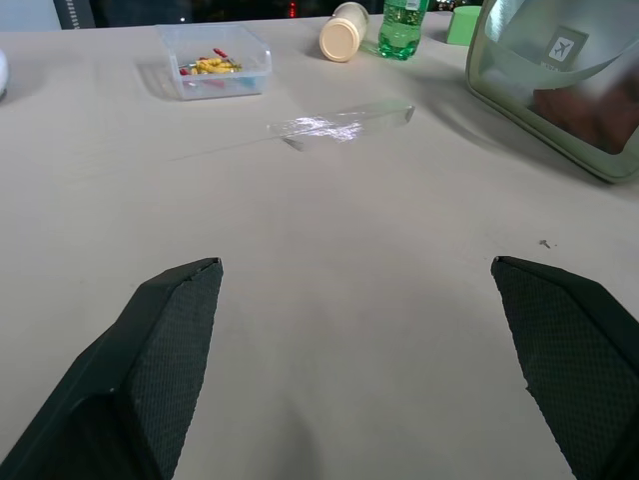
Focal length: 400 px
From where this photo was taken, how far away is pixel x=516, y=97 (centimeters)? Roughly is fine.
39 cm
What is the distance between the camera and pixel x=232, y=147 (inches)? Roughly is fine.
13 in
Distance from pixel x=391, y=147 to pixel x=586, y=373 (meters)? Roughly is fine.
0.30 m
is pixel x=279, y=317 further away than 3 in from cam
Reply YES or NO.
YES
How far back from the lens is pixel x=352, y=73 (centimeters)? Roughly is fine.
49 cm
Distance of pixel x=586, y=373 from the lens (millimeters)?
67 mm
